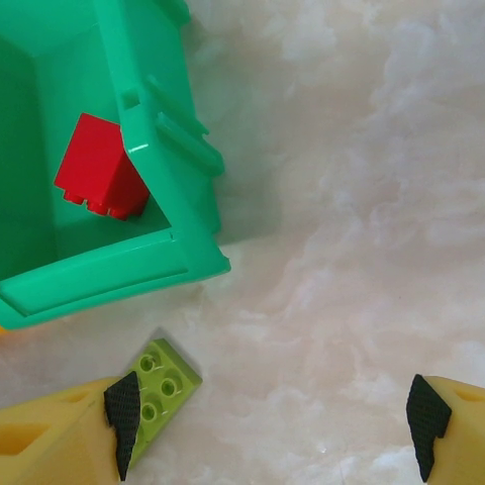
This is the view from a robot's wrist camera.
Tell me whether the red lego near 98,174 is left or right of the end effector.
left
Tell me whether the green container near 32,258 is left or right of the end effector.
left
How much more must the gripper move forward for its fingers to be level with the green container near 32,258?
117 mm
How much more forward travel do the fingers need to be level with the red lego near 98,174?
113 mm
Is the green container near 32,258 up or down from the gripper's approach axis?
down
